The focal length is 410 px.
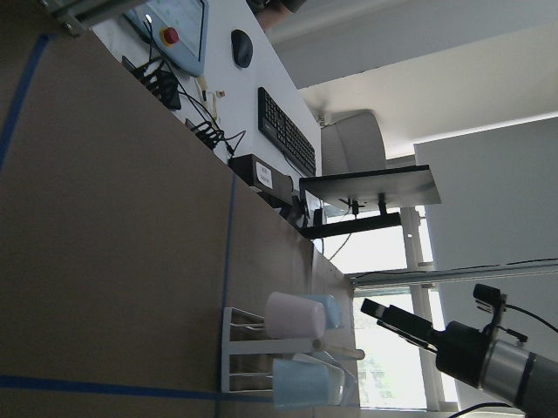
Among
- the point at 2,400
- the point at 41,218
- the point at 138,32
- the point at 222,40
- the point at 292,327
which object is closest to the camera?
the point at 2,400

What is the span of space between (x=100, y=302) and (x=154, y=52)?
52.1 cm

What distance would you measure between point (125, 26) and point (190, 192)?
348 millimetres

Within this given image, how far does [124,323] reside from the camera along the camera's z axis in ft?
1.392

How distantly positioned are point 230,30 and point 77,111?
62.5 centimetres

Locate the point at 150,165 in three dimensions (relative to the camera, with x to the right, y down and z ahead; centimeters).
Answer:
(-16.4, -5.9, 51.7)

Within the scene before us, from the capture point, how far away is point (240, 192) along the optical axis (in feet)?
2.158

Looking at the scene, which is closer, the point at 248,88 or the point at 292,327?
the point at 292,327

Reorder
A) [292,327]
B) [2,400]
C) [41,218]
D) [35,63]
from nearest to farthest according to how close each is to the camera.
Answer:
[2,400] < [41,218] < [35,63] < [292,327]

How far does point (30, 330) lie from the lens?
1.153 ft

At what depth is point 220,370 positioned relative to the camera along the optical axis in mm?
534

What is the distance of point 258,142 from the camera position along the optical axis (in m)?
0.928

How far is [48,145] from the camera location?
0.411 m

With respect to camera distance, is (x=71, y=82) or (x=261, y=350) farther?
(x=261, y=350)

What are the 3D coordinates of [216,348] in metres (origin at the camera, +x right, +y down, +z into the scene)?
(-0.083, 0.181, 0.534)

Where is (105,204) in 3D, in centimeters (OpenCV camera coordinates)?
(-19.3, -0.8, 44.8)

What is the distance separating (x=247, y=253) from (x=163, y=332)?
204 millimetres

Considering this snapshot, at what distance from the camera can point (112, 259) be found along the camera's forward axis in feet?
1.429

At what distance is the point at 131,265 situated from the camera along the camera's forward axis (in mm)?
451

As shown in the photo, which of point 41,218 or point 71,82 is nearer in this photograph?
point 41,218

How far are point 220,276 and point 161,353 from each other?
0.465 feet

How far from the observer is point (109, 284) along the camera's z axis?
0.424m

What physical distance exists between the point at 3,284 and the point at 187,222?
23.1 centimetres
